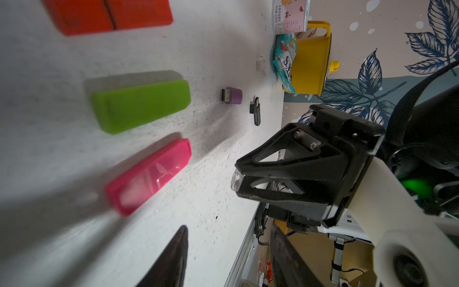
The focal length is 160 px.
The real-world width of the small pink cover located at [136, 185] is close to 1.9 cm.
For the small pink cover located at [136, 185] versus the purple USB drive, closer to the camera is the small pink cover.
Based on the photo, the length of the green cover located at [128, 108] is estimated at 5.5 cm.
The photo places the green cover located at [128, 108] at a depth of 7.5 cm.
